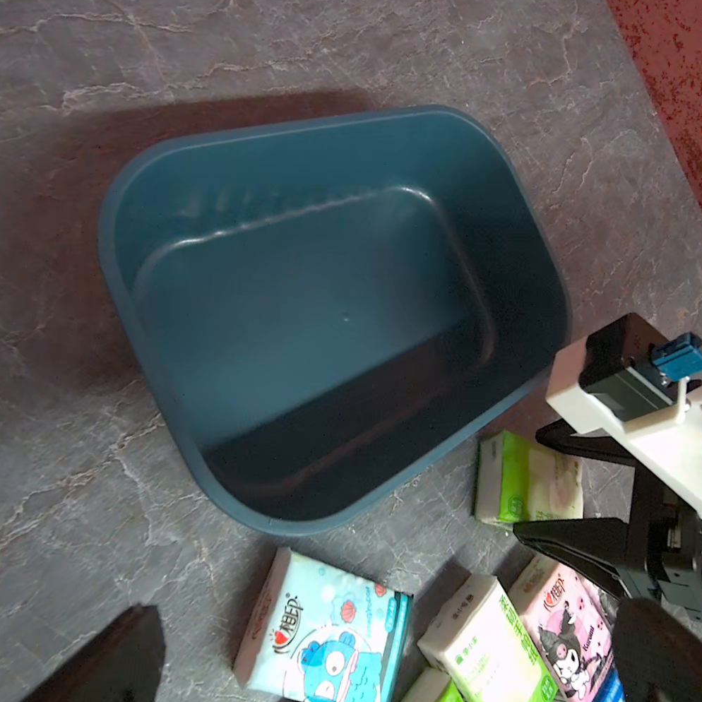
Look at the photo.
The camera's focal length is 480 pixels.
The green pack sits 22.0 centimetres from the gripper's fingertips.
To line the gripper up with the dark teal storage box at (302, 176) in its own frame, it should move 4.8 centimetres to the left and 5.1 centimetres up.
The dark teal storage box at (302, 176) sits 23.0 centimetres from the gripper's fingertips.
